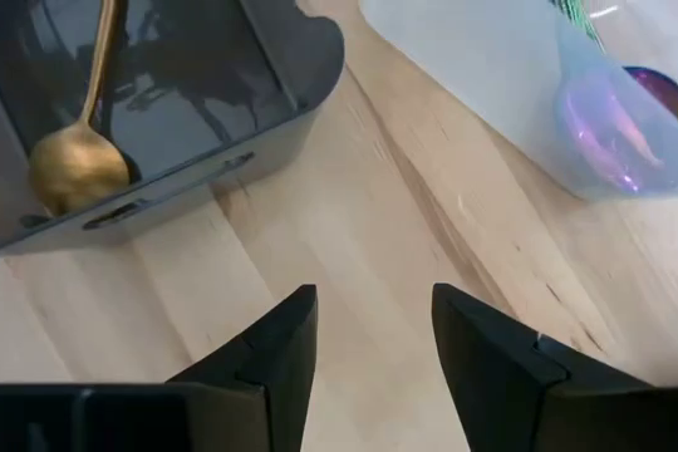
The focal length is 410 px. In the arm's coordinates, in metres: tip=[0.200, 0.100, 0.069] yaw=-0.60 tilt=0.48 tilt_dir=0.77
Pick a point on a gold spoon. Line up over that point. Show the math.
Gold spoon: pixel (78, 168)
Spot straight below the gripper: (346, 289)
Gap right in the picture ~ -0.113 m
Gap up in the picture ~ 0.049 m
Picture right, in the arm's axes = (cos(yaw), sin(yaw)) = (cos(-0.60), sin(-0.60)) = (0.825, -0.565)
Picture up, in the arm's axes = (-sin(yaw), cos(yaw)) = (0.565, 0.825)
Move = gap right * picture right + gap up * picture up = -0.113 * (0.825, -0.565) + 0.049 * (0.565, 0.825) = (-0.066, 0.104) m
Goal = tip + move = (0.200, 0.100) + (-0.066, 0.104) = (0.134, 0.204) m
Length of the move = sqrt((-0.066)**2 + 0.104**2) = 0.123 m
Lined up to begin with (within 0.02 m)? 0.123 >= 0.02, so no
